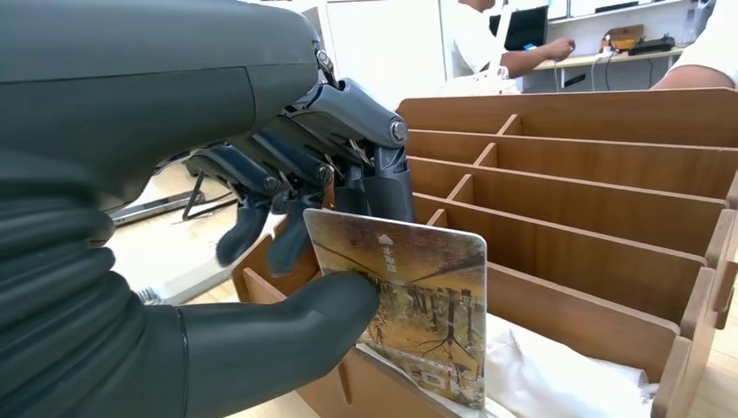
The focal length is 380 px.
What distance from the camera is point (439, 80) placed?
493 millimetres

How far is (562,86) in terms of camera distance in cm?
199.6

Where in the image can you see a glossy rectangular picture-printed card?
(409, 305)
